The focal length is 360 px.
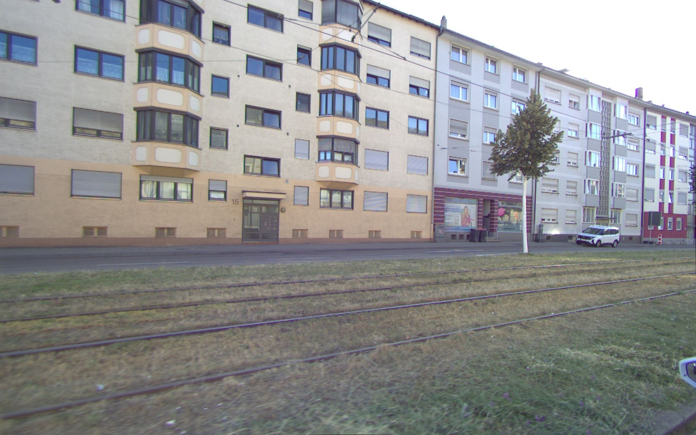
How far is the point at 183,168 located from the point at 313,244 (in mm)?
7826

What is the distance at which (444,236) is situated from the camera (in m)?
27.9

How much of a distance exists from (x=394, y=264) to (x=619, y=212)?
40686mm

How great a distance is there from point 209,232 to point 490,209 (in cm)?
2265

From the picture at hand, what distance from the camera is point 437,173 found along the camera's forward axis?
1078 inches

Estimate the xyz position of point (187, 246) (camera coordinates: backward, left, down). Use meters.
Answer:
(-16.46, 7.54, 1.17)

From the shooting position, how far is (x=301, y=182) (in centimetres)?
2204

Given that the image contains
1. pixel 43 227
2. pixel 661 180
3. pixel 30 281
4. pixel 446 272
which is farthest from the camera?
pixel 661 180

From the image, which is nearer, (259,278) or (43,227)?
(259,278)

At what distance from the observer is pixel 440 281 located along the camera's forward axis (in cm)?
838

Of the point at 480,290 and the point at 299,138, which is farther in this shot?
the point at 299,138

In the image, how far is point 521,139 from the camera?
648 inches

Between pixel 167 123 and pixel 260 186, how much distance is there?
18.3 ft

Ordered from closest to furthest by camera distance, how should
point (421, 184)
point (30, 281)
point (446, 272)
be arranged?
1. point (30, 281)
2. point (446, 272)
3. point (421, 184)

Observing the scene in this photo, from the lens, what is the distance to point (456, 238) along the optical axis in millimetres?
28333

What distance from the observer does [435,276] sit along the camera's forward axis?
9212 millimetres

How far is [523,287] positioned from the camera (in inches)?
318

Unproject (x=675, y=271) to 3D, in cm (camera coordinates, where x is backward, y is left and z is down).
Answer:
(-1182, -1075, 163)

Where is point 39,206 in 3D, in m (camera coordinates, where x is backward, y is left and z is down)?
(-15.97, 13.91, -0.60)

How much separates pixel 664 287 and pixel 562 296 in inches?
145

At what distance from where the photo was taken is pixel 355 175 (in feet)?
77.4

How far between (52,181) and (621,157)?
49.5m

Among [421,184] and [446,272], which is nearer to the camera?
[446,272]
